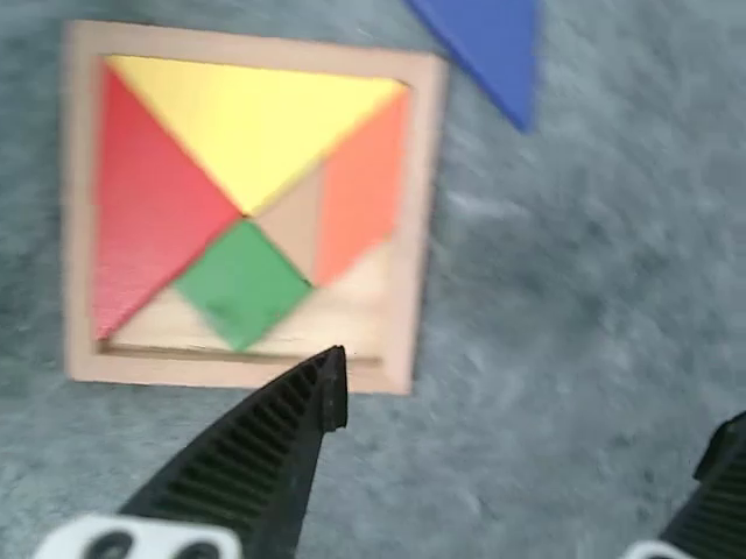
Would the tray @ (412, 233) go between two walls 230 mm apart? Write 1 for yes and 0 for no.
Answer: 1
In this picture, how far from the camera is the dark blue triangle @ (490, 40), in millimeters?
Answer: 187 mm
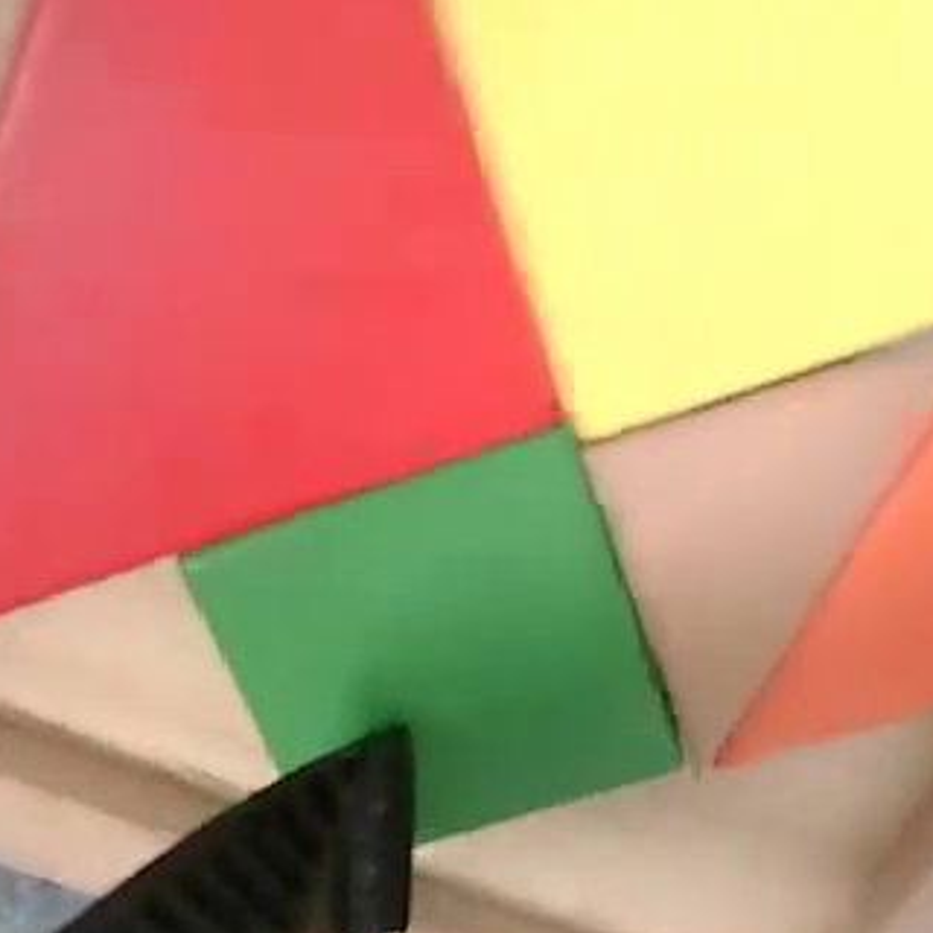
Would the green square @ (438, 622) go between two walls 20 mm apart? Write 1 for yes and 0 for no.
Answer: 0
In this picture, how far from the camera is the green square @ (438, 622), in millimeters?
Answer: 120 mm
